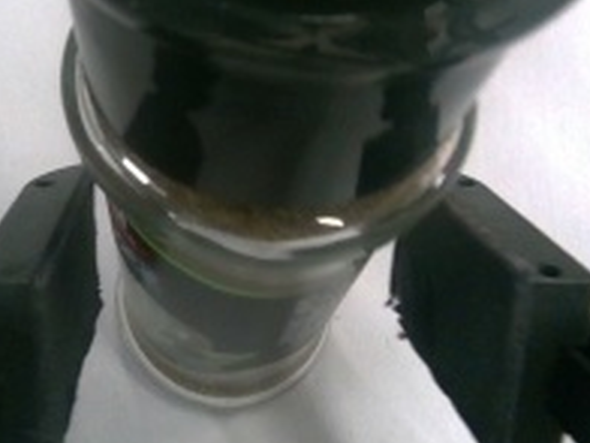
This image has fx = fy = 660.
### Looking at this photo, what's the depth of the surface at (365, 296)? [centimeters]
14

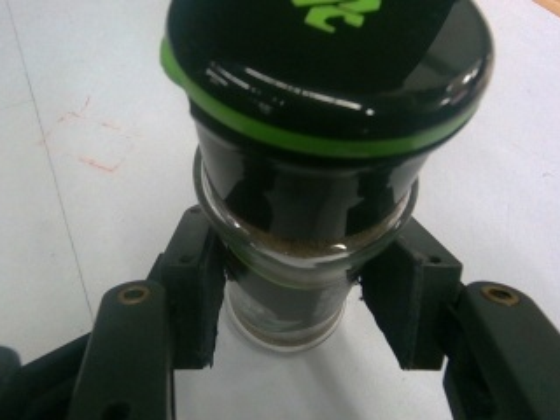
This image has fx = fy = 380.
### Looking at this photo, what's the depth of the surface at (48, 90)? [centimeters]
19

